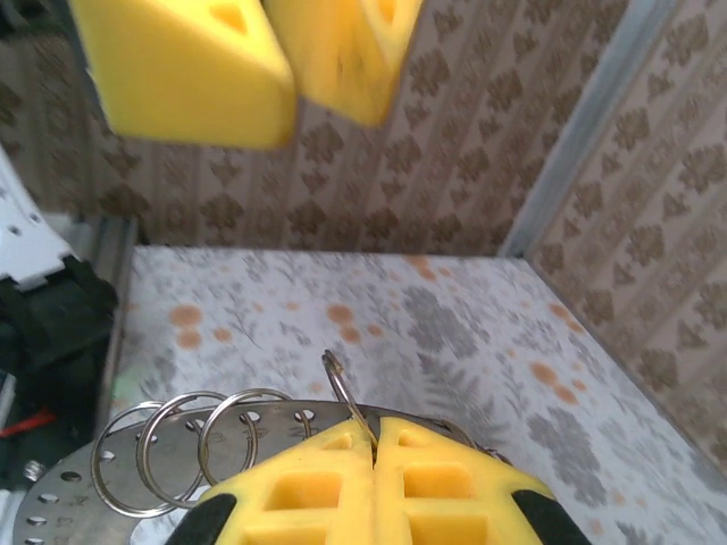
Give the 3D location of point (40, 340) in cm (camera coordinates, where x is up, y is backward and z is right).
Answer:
(-5.2, -33.4, -24.9)

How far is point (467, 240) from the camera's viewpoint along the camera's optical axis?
91.8cm

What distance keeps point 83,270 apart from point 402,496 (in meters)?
0.389

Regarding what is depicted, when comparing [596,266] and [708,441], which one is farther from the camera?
[596,266]

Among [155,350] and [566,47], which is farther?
[566,47]

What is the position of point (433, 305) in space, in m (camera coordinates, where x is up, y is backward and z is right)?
(-0.053, -0.697, 0.104)

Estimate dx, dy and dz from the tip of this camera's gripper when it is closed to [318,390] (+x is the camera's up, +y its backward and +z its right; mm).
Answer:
(-101, -421, -57)

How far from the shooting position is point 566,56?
71.7 cm

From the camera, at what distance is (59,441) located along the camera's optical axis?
39.3 cm

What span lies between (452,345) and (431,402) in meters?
0.116

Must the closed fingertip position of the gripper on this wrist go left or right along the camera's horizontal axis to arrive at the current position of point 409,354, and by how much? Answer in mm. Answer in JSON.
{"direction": "right", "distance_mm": 56}

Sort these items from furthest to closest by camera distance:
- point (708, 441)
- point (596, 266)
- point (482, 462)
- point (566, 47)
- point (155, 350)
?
1. point (596, 266)
2. point (566, 47)
3. point (708, 441)
4. point (155, 350)
5. point (482, 462)

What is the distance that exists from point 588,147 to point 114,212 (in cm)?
80.9

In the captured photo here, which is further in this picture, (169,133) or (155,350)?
(155,350)

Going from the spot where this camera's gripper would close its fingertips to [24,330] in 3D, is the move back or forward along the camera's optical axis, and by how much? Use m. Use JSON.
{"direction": "forward", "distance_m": 0.233}

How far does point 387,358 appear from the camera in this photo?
58.3 centimetres

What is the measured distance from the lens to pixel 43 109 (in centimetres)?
55.1

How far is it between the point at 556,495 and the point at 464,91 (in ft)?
1.906

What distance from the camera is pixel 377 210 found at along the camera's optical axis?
805 mm

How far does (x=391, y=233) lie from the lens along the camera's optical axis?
2.781ft

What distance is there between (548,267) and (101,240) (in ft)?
2.601

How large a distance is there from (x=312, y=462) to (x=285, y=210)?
27.60 inches

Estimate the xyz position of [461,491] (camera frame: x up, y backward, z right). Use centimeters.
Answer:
(-3.5, -7.1, 1.5)

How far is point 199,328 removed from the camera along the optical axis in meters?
0.540

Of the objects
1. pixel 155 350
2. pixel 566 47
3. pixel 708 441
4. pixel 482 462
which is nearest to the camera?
pixel 482 462

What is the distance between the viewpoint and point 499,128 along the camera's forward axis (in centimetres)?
76.9

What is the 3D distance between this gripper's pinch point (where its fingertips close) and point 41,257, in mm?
364
